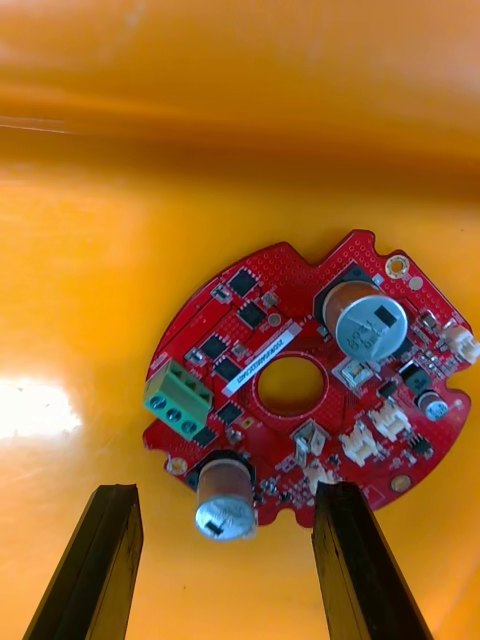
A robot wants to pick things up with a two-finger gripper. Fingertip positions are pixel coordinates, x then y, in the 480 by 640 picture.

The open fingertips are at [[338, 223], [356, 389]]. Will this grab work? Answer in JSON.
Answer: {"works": true}

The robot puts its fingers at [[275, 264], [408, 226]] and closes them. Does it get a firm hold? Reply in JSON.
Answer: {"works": false, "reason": "slips"}

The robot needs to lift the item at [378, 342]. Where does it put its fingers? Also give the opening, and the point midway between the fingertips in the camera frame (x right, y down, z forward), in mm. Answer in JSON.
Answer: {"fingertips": [[295, 360], [412, 255]], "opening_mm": 38, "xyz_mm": [30, 0, 98]}

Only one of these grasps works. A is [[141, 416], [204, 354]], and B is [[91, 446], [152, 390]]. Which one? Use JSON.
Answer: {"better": "A", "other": "finger_hits_object"}

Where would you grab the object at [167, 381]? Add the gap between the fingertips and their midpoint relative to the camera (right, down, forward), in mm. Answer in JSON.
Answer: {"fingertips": [[138, 427], [222, 353]], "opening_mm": 33, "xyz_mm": [-14, 22, 106]}

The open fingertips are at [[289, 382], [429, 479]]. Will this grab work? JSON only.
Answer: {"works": true}

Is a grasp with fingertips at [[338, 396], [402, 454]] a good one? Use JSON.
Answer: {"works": true}

